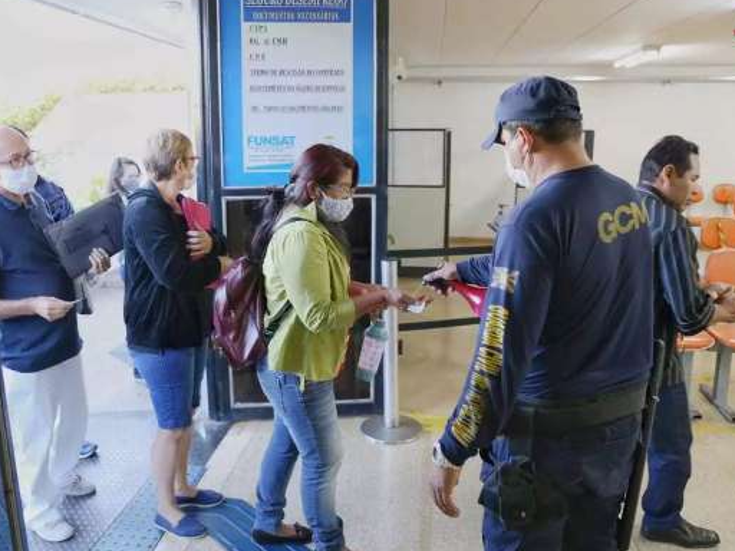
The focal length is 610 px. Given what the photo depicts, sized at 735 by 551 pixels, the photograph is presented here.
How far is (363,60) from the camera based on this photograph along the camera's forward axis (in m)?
3.05

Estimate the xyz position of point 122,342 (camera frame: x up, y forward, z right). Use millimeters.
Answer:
(-541, 4896, -1986)

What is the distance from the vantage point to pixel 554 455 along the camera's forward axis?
1393 mm

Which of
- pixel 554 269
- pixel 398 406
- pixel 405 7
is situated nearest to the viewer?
pixel 554 269

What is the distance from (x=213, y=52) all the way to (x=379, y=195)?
1.09 meters

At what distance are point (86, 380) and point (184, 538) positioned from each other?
211 centimetres

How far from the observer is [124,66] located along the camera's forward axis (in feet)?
24.4

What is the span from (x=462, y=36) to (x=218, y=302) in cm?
544

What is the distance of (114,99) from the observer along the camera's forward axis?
763 cm

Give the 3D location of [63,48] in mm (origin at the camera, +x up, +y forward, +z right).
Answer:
(2579, 6750, -3442)

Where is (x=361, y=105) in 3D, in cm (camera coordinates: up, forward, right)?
(86, 309, -3)

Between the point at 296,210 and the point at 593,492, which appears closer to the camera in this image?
the point at 593,492

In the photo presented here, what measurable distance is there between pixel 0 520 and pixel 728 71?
10410mm

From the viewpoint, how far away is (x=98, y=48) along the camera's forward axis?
6797 millimetres

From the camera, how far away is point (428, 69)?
902cm

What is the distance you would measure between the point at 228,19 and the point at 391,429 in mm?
2226

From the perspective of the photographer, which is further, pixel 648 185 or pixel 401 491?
pixel 401 491

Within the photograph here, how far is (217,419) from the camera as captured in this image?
131 inches

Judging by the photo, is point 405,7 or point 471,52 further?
point 471,52

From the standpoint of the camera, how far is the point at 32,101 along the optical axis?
24.2 feet

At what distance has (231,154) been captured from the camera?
3055 mm

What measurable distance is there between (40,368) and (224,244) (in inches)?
31.8

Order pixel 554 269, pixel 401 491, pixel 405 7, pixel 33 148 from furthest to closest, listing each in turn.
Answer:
pixel 405 7, pixel 401 491, pixel 33 148, pixel 554 269
